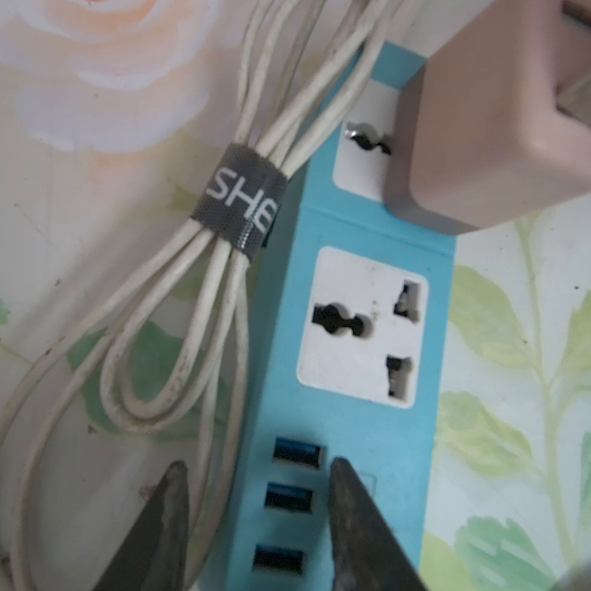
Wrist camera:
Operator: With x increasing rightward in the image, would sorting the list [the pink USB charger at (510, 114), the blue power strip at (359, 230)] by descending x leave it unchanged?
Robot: Yes.
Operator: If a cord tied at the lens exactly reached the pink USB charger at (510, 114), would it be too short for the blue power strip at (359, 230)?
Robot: Yes.
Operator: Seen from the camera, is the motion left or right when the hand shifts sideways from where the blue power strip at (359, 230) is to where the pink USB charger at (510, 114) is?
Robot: Right.
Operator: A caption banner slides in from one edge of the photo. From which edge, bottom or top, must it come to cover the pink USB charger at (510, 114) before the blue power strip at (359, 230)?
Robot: Top.
